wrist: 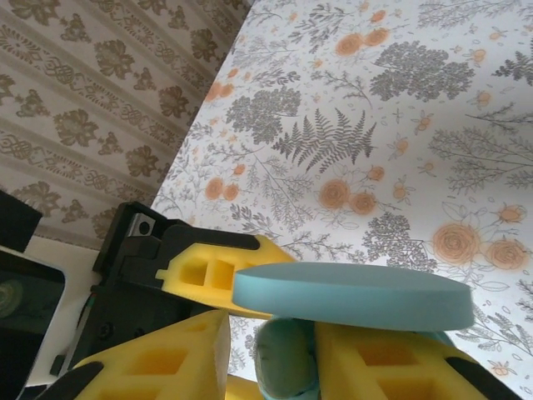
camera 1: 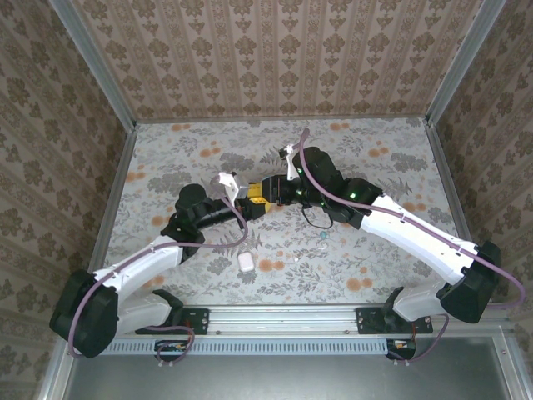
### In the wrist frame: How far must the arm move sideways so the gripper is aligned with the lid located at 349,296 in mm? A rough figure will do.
To line the gripper up with the lid located at 349,296, it needs to move 15 millimetres to the right.

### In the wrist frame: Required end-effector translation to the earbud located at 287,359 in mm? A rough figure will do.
I can touch the earbud located at 287,359 with my fingertips by moving 4 millimetres to the right, 4 millimetres down and 8 millimetres back.

